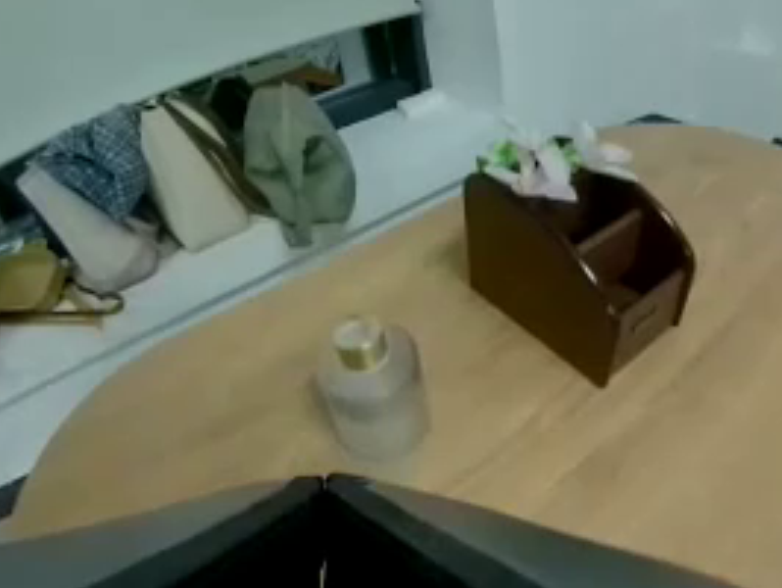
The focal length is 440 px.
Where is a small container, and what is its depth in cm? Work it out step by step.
Position in the image: (371, 386)
Edges: (322, 397), (420, 379)
Size in the image = √((420 − 322)² + (397 − 379)²) = 100 px
True size ≈ 5.9 cm
Depth = focal length × true size / size in the image = 440 × 5.9 / 100 = 26.0 cm
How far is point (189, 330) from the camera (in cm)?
45.4
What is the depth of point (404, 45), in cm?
106.3
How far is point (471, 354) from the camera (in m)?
0.341
